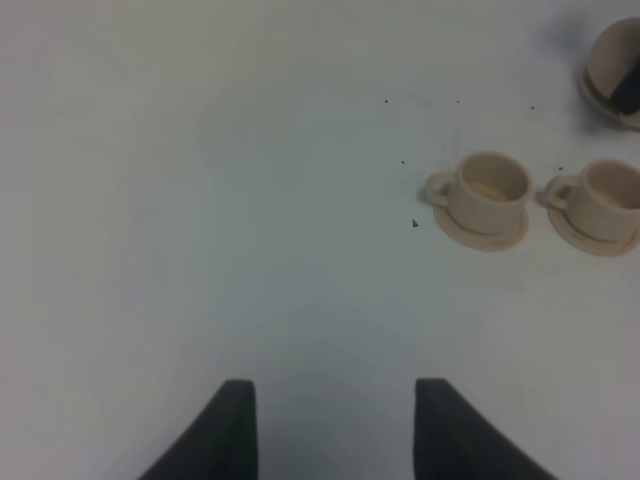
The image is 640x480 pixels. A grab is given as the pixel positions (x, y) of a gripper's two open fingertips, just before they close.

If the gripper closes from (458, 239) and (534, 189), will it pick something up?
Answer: Yes

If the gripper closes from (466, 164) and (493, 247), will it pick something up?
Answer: Yes

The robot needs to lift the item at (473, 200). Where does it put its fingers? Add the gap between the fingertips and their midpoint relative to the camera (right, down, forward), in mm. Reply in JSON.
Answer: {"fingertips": [[448, 169], [484, 246]], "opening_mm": 81, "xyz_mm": [108, -29, 469]}

